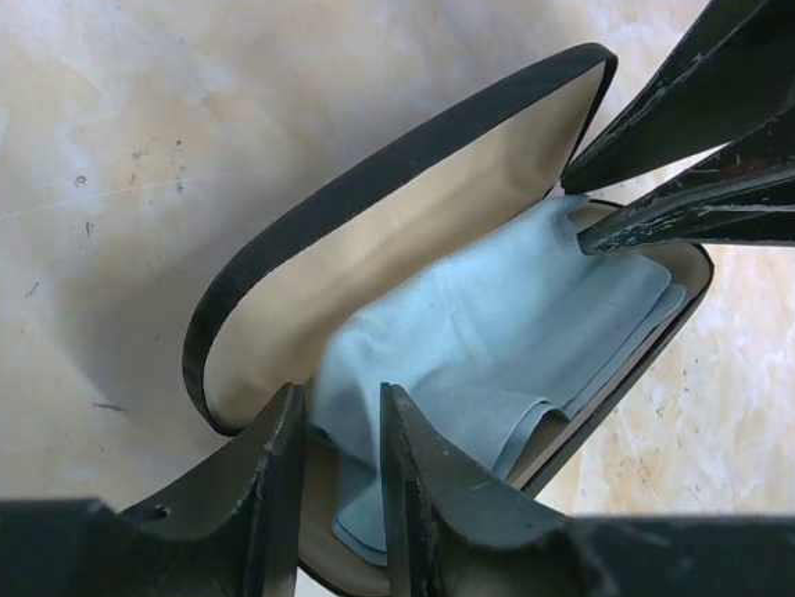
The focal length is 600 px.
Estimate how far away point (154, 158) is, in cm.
15.7
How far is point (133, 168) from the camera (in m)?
0.154
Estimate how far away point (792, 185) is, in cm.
15.5
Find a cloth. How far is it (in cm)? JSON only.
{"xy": [493, 322], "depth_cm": 18.1}
